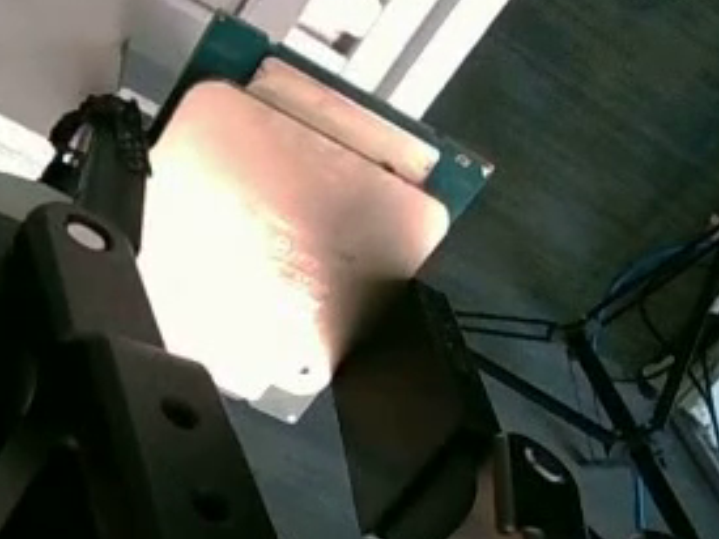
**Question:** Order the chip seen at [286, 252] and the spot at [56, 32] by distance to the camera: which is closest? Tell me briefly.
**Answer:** Should be the chip seen at [286, 252].

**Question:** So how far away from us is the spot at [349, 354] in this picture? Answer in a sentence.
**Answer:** It's 6.4 inches away.

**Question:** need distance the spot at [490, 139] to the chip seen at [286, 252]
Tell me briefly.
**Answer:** Around 47.7 inches.

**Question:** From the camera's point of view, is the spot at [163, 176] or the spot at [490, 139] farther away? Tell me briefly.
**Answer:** The spot at [490, 139], by depth.

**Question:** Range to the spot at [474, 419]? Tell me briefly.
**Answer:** Somewhere near 5.2 inches.

